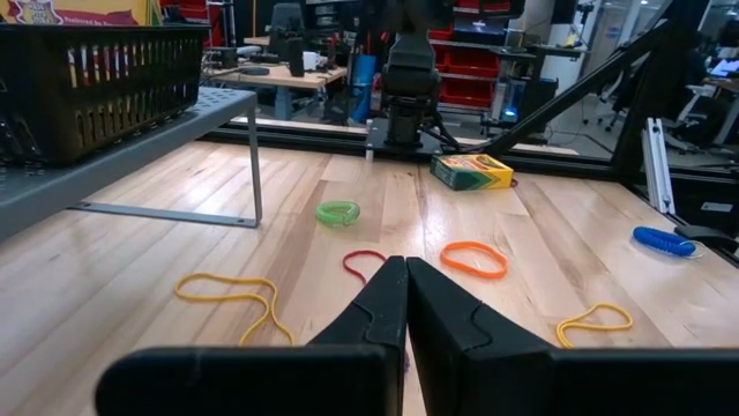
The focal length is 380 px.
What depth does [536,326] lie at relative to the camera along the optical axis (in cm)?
29.0

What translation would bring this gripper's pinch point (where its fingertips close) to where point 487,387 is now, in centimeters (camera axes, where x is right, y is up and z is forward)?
(0.5, -0.4, -6.1)

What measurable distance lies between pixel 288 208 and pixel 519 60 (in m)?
3.676

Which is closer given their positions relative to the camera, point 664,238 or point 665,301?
point 665,301

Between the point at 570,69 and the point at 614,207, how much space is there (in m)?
3.696

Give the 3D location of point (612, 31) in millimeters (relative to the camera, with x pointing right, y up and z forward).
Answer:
(2449, 1834, 3775)

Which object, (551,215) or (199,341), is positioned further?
(551,215)

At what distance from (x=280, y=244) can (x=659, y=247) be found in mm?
415

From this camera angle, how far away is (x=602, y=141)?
357.2cm

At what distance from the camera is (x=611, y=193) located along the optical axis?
561mm

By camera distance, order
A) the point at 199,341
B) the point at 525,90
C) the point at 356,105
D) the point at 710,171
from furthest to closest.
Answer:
the point at 525,90 → the point at 356,105 → the point at 710,171 → the point at 199,341

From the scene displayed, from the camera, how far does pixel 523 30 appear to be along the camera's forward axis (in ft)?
11.736

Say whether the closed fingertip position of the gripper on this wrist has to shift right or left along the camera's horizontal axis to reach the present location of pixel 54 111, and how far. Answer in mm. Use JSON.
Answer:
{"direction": "left", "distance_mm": 130}

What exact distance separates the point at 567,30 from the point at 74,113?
4.225 metres

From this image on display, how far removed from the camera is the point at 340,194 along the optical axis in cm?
48.2

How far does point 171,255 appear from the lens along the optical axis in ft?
1.100

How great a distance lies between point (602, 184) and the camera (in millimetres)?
595

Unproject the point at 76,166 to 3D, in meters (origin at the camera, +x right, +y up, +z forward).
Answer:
(-0.125, 0.019, 0.156)

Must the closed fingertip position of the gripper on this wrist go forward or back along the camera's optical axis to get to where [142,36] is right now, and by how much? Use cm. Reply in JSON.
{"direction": "forward", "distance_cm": 7.2}

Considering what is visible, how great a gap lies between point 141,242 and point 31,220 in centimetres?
23.7

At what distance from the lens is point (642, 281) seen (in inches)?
14.04

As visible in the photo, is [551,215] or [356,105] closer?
[551,215]

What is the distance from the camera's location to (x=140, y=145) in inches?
7.51

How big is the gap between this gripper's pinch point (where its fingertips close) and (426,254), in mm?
264

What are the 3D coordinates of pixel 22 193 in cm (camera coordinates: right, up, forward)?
(-12.6, 0.7, 13.4)

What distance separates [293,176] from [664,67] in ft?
1.817

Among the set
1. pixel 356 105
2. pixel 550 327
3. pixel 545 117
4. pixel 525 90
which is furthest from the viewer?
pixel 525 90
